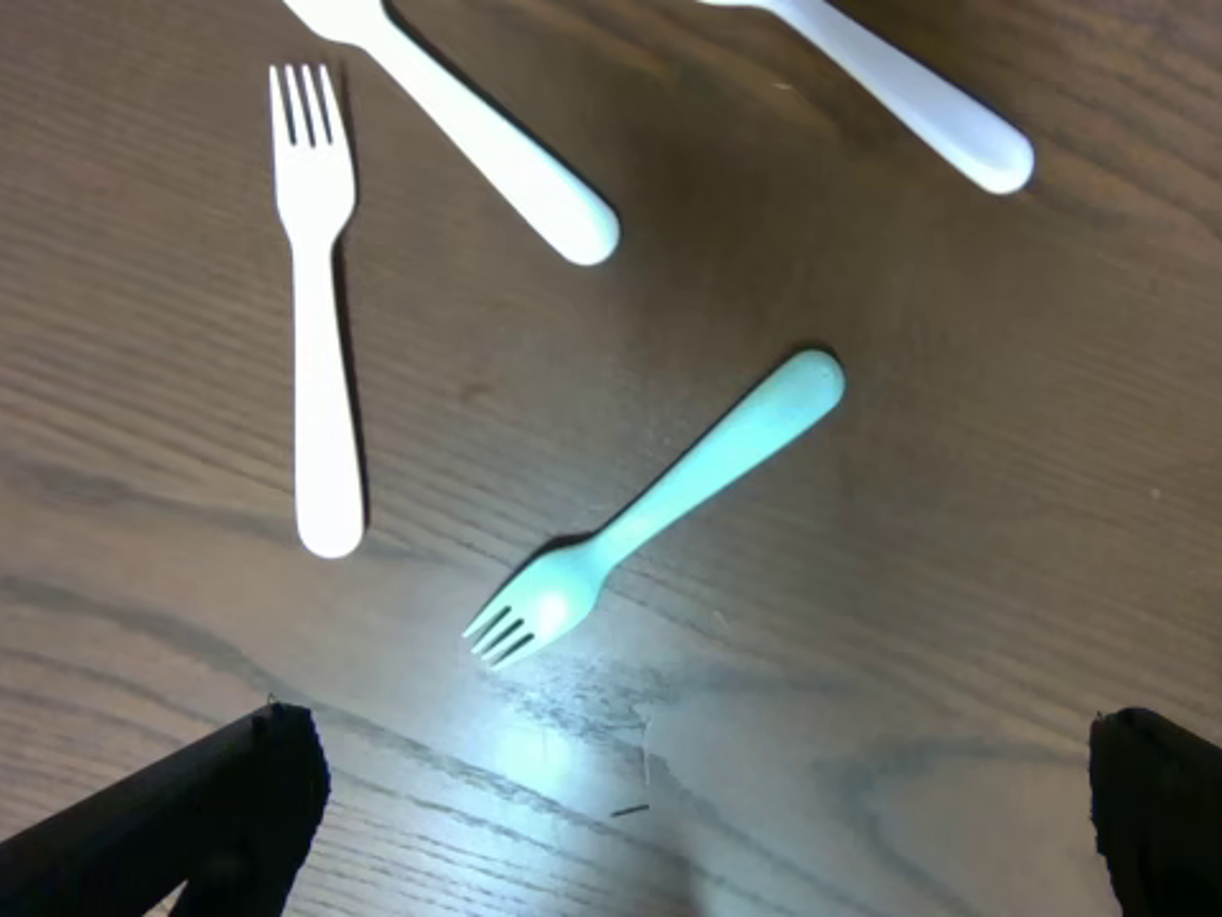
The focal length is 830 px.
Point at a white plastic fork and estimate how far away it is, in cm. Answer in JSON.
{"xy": [540, 607], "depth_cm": 27.8}
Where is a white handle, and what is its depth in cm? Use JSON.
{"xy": [795, 396], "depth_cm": 28.3}
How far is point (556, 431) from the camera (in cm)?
28.7
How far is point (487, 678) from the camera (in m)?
0.292
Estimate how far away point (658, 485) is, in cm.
28.7
